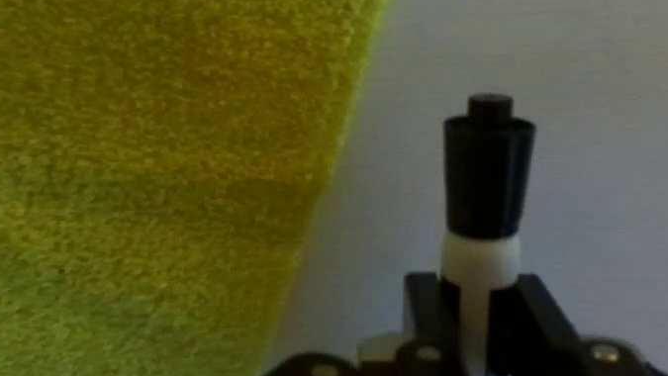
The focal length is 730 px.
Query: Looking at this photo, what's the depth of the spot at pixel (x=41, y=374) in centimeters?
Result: 20.7 cm
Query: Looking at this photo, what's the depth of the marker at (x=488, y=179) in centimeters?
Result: 14.5 cm
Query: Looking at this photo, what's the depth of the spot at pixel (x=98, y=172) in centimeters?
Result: 19.1 cm
